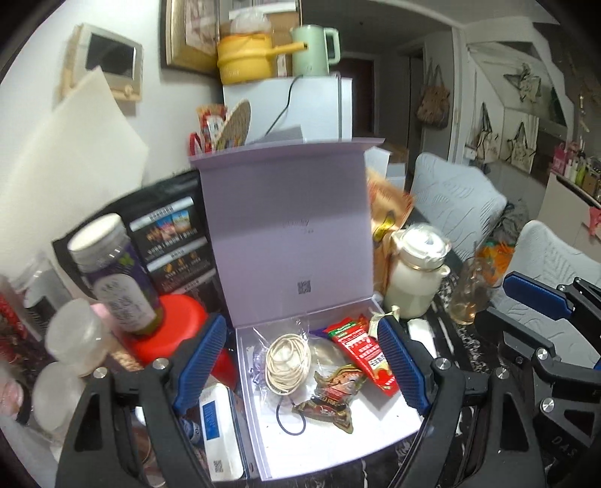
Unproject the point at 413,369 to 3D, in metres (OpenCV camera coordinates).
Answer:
(0.043, 0.044, 0.072)

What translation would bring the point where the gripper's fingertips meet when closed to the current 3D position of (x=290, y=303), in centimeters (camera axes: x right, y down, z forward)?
(-1.2, 3.6, 19.5)

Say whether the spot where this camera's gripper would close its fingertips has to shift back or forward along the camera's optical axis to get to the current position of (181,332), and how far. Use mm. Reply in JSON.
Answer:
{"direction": "forward", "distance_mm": 72}

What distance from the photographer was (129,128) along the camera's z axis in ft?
1.02

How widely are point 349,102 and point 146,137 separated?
73.8 cm

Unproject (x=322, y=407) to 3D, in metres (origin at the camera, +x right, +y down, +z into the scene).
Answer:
(0.029, 0.186, 0.235)

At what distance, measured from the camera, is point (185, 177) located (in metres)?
0.25

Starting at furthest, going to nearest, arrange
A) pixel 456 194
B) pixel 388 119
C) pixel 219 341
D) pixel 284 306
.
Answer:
1. pixel 388 119
2. pixel 456 194
3. pixel 284 306
4. pixel 219 341

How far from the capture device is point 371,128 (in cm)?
328.4

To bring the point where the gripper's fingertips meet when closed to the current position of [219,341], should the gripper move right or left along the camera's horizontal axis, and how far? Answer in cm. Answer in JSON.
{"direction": "left", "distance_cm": 4.0}

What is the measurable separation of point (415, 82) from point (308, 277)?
309.2 centimetres

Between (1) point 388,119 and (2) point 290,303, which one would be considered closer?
(2) point 290,303

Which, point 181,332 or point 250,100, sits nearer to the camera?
point 181,332

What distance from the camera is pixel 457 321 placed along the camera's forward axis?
354 millimetres

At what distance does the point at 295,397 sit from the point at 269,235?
8.83 inches

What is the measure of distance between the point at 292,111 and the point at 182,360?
919 mm

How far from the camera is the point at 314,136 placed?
2.764ft

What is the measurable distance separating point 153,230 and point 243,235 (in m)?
0.12

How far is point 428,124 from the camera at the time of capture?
1783 millimetres

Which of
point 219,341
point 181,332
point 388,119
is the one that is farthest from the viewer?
point 388,119

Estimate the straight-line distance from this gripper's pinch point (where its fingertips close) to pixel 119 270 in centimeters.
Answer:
15.1

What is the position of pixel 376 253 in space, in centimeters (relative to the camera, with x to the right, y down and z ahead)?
(12.0, 0.0, 34.5)

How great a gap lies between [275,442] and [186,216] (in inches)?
12.31

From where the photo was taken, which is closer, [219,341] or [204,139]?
[219,341]

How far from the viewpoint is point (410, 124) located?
2.40 meters

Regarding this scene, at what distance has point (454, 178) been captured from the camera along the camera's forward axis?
0.61 metres

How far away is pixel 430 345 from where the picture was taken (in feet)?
1.02
